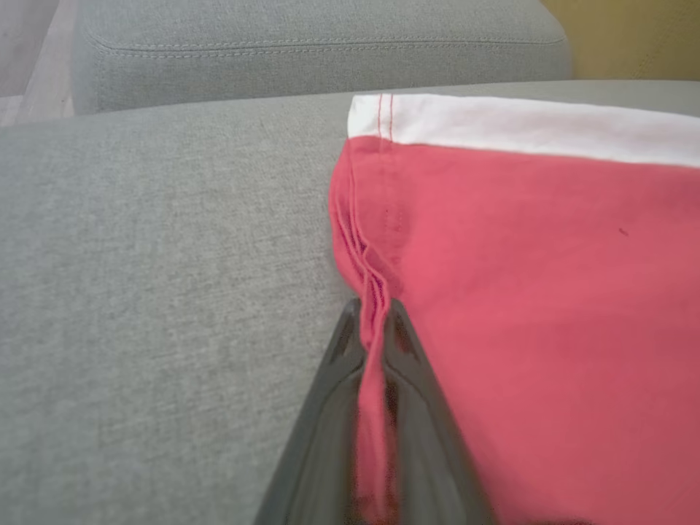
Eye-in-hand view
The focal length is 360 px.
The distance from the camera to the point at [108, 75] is 0.304 m.
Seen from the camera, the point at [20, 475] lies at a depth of 0.077 m.
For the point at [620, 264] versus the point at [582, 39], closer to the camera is the point at [620, 264].
